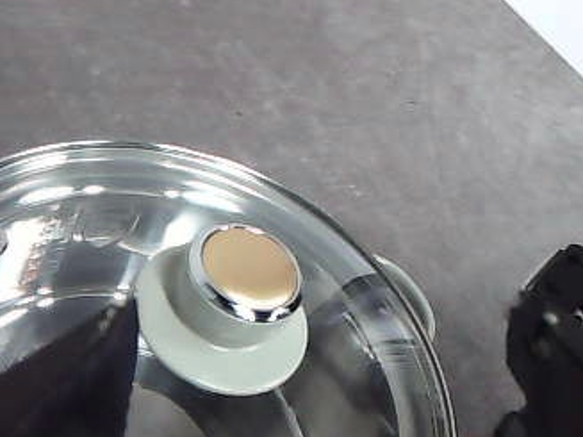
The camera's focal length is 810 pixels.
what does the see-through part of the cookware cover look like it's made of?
It looks like clear glass.

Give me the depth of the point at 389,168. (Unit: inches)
about 27.9in

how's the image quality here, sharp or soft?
Somewhat soft and grainy

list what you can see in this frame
Pot with lid, grey surface, dark gripper parts

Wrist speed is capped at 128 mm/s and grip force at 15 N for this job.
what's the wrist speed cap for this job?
The wrist speed cap is 128 mm/s.

